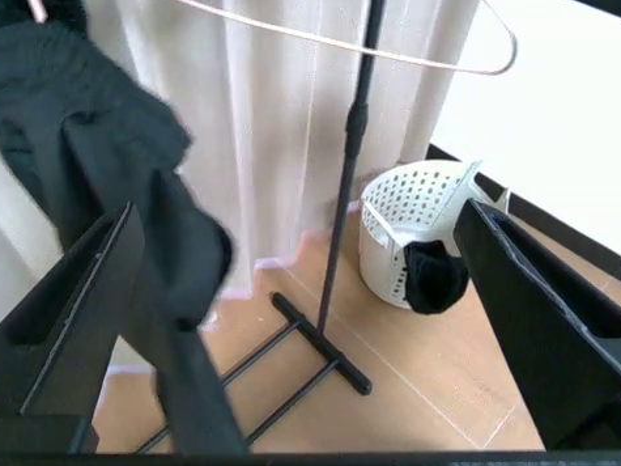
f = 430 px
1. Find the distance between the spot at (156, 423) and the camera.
110.0 cm
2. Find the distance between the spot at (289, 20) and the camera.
78.9 cm
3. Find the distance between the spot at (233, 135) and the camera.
90.2 cm
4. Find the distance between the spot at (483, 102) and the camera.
148.7 cm
